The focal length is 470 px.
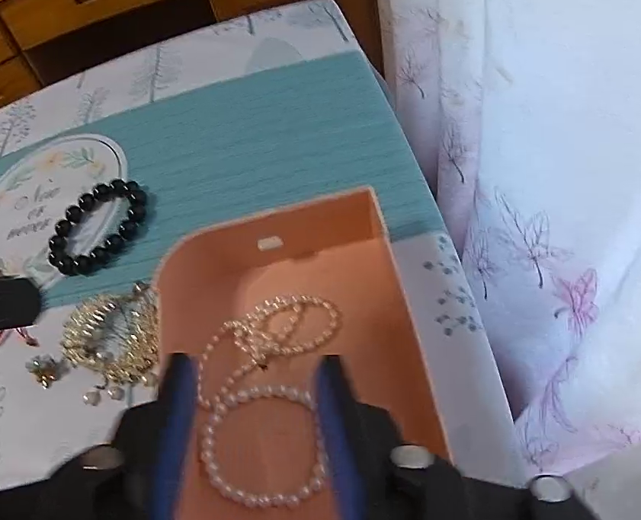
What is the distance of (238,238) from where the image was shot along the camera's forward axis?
0.277 meters

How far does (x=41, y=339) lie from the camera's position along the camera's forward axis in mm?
299

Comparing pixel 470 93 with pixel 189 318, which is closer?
pixel 189 318

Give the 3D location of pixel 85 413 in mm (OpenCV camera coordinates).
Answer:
(-149, 101, 263)

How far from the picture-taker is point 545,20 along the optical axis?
26.0 centimetres

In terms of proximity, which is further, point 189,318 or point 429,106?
point 429,106

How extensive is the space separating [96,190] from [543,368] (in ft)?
1.718

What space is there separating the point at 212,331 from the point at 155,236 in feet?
0.334

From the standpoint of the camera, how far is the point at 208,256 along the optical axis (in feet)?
0.920

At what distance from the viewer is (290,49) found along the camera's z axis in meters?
0.453

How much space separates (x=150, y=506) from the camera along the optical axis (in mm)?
64

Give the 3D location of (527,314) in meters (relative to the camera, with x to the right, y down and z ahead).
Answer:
(0.239, 0.062, 0.496)

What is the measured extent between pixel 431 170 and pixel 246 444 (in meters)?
0.643

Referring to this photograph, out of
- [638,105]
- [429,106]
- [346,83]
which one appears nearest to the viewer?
[638,105]

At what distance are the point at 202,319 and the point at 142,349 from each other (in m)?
0.045

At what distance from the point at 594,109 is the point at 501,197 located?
164 mm

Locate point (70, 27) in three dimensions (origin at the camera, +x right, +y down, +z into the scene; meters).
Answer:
(-0.568, -0.553, 0.881)

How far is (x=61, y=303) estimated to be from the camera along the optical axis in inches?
12.43

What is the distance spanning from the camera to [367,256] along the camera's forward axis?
29.6 centimetres

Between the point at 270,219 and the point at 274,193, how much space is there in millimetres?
77

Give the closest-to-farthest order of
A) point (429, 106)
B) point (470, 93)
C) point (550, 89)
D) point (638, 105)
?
point (638, 105) → point (550, 89) → point (470, 93) → point (429, 106)

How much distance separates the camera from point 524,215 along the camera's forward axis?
410 mm

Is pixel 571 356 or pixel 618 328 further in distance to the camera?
pixel 571 356
